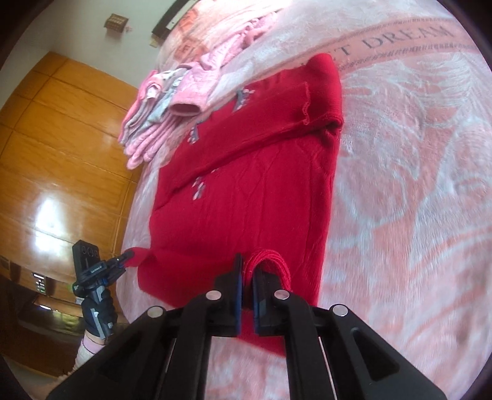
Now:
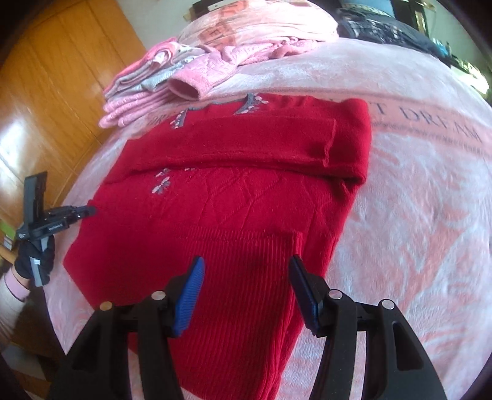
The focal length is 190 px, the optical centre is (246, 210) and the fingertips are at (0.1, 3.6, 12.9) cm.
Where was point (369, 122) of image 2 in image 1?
[335, 69]
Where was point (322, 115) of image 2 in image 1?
[295, 82]
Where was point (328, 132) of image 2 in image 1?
[303, 94]
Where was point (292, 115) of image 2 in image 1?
[274, 93]
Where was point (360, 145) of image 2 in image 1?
[330, 94]
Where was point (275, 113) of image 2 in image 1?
[261, 98]
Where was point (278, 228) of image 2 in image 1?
[288, 185]
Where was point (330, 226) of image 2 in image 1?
[324, 169]
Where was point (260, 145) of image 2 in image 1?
[258, 129]
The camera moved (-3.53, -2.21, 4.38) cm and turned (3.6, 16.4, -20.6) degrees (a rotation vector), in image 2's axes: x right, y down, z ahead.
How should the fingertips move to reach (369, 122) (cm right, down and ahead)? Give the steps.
Same point in image 1: (335, 69)
Lens distortion: too large to triangulate
Depth by eye ≈ 17.7 cm
Right of the camera ≈ 14.9 cm
Down from the camera ≈ -10.8 cm
From the fingertips = (right, down, depth) - fingertips = (14.9, -10.8, 17.7) - (0.1, 3.6, 12.9) = (14.8, -14.4, 4.8) cm
Between the fingers? no
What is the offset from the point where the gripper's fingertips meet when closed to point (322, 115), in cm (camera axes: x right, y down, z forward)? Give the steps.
Same point in image 1: (295, 82)
Lens distortion: too large to triangulate
Depth by eye ≈ 20.7 cm
Right of the camera ≈ 9.7 cm
Down from the camera ≈ -12.2 cm
From the fingertips = (right, down, depth) - fingertips = (9.7, -12.2, 20.7) - (0.1, 3.6, 12.9) = (9.6, -15.8, 7.8) cm
Between the fingers? no
